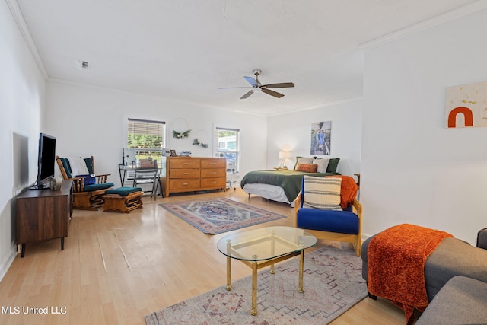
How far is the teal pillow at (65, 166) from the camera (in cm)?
414.1
